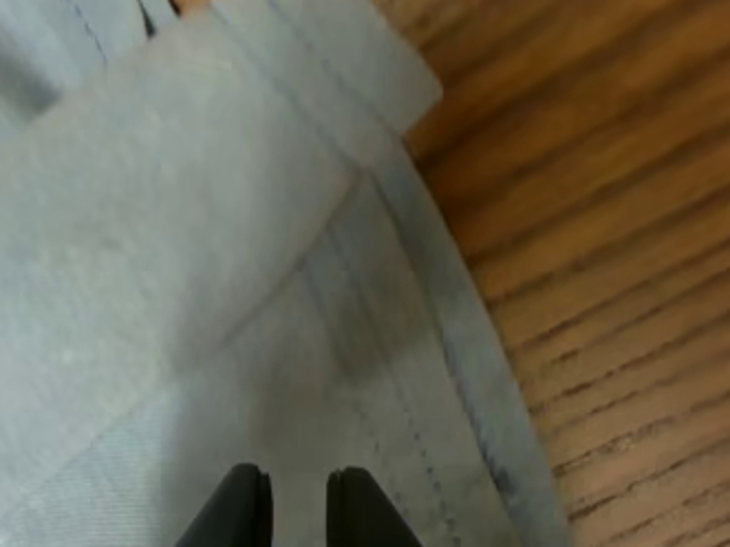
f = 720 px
In the real scene, pixel [528, 400] and pixel [492, 270] are separated by 2.4 cm, point to point.
The photo places pixel [292, 199] at a depth of 11.1 cm.
As the crow flies, pixel [356, 446] to pixel [292, 199] is 4.5 cm.
The z-distance from the camera to pixel [669, 27] is 10.5 cm.
From the viewpoint of this photo, pixel [528, 400] is 12.3 cm away.
Pixel [492, 270] is at a depth of 11.7 cm.
Of pixel [508, 512] and pixel [499, 54], the camera is closer to pixel [499, 54].
